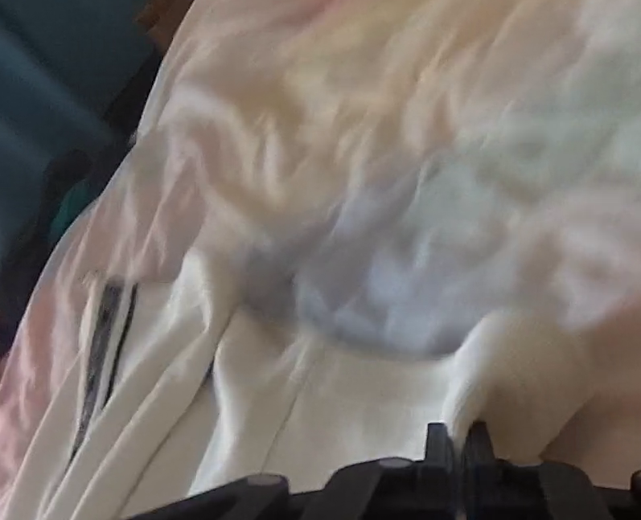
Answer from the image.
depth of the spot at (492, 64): 321 millimeters
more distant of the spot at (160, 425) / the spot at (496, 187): the spot at (160, 425)
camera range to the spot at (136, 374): 347 millimeters
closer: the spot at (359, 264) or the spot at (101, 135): the spot at (359, 264)
